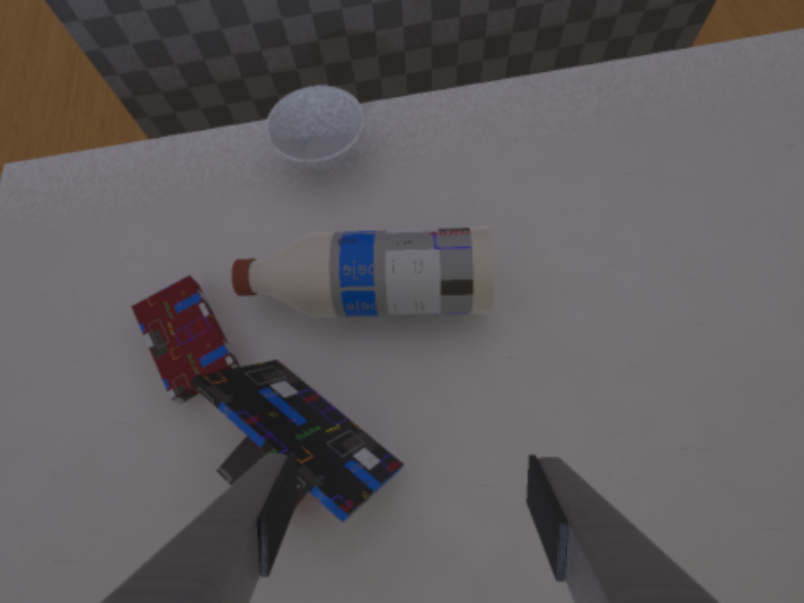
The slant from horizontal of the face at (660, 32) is 90°.
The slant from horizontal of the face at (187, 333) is 0°.
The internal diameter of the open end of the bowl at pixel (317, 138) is 0.085 m.
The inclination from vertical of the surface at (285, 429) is 30°.
